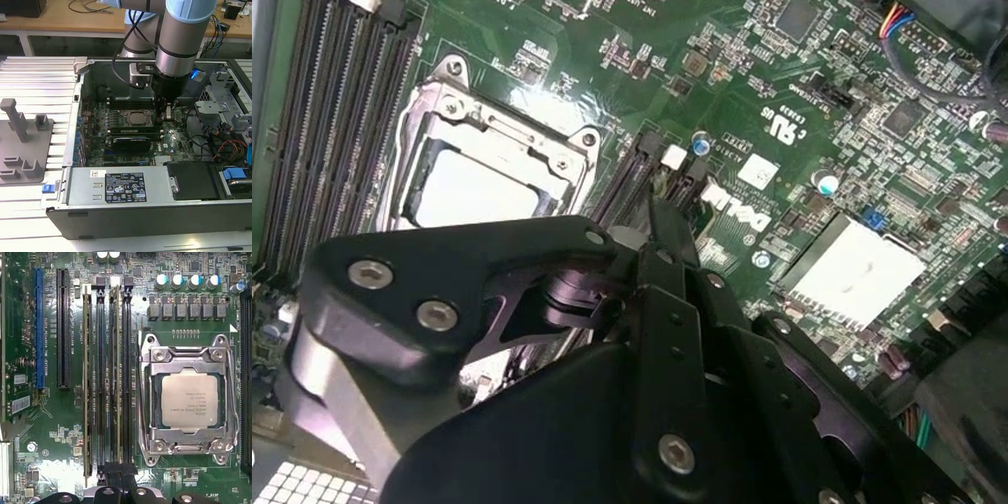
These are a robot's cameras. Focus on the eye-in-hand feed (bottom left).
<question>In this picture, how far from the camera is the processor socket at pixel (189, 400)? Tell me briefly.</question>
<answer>Maybe 7.9 in.</answer>
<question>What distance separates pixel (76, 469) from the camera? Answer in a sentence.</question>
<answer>I'd say 7.9 in.</answer>
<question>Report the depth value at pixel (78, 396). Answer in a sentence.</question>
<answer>That's 7.9 in.</answer>
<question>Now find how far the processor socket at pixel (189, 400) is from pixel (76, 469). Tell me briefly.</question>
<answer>Around 4.0 in.</answer>
